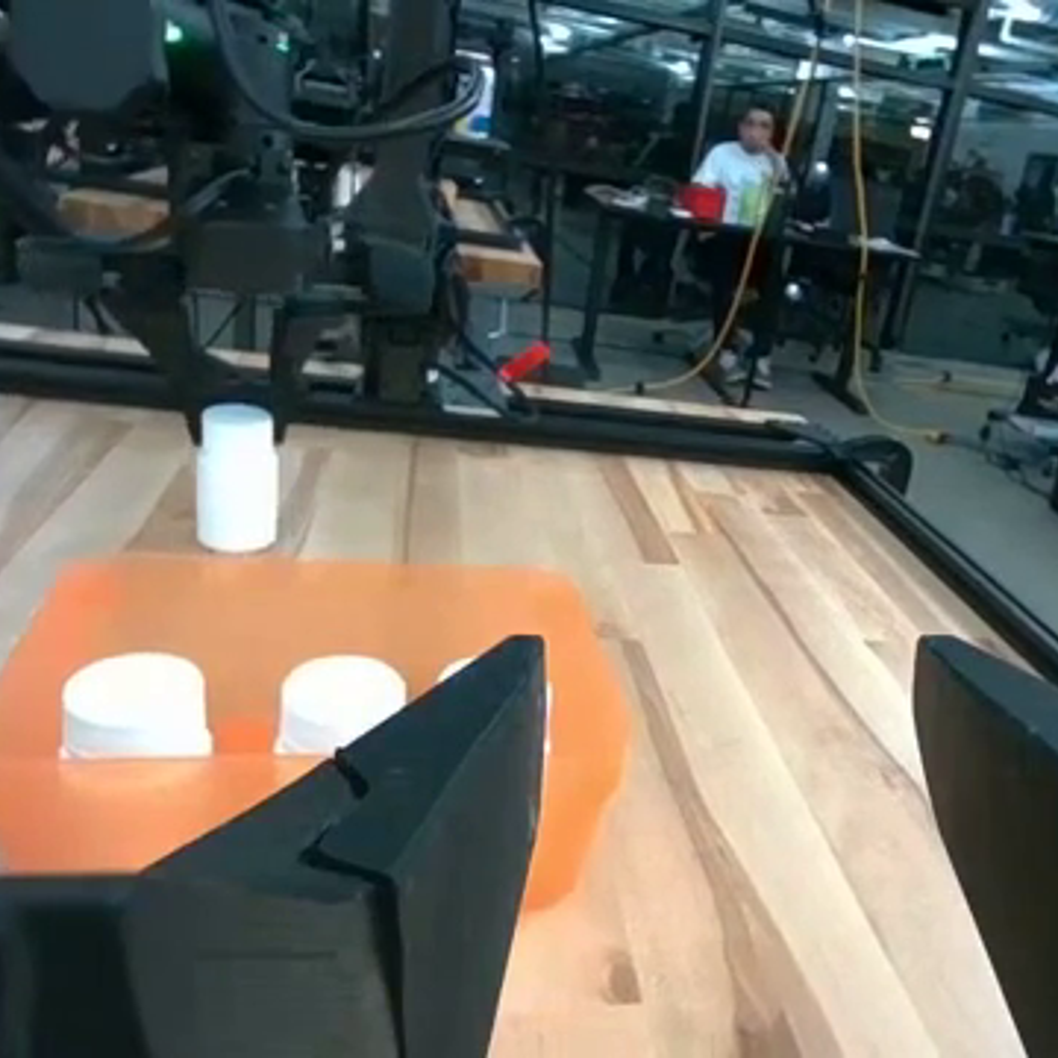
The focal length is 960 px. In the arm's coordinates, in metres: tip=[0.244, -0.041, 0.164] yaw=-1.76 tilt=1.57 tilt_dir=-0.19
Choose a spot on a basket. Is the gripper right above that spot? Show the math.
Basket: pixel (22, 771)
Where the gripper would land: below the picture
Error right in the picture ≈ -0.160 m
Error up in the picture ≈ 0.109 m
Picture right, in the arm's axes = (cos(yaw), sin(yaw)) = (cos(-1.76), sin(-1.76)) = (-0.188, -0.982)
Picture up, in the arm's axes = (-sin(yaw), cos(yaw)) = (0.982, -0.188)
Move = error right × picture right + error up × picture up = -0.160 × (-0.188, -0.982) + 0.109 × (0.982, -0.188) = (0.137, 0.137) m
New position = tip + move = (0.244, -0.041) + (0.137, 0.137) = (0.381, 0.096) m
Distance to move = √(0.137² + 0.137²) = 0.194 m
Lined up (within 0.02 m)? 0.194 ≥ 0.02, so no
